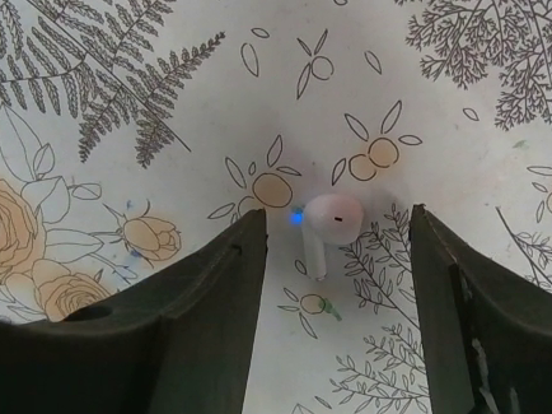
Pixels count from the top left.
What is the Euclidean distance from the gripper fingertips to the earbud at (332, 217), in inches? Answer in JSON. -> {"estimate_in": 0.3}
